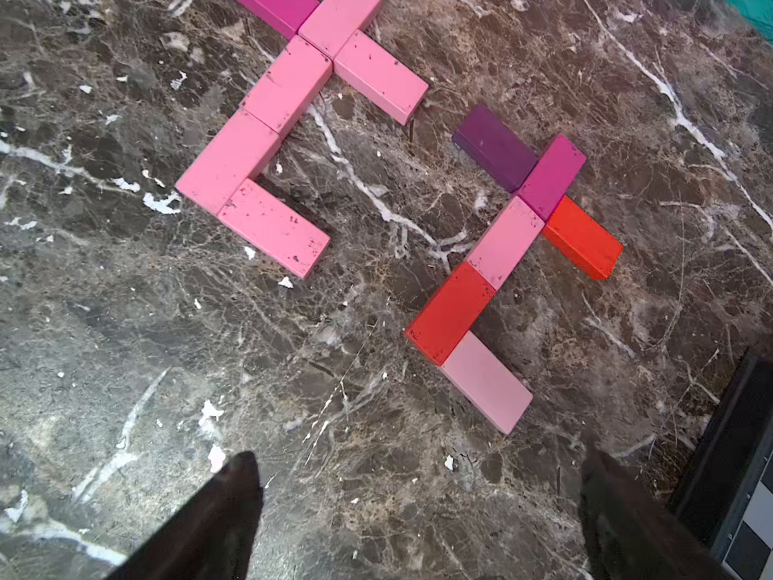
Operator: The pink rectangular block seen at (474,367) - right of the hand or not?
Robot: yes
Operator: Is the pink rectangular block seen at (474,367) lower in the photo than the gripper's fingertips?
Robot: no
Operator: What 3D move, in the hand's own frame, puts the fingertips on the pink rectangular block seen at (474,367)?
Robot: 1.4 inches to the right / 3.4 inches down / 5.0 inches forward
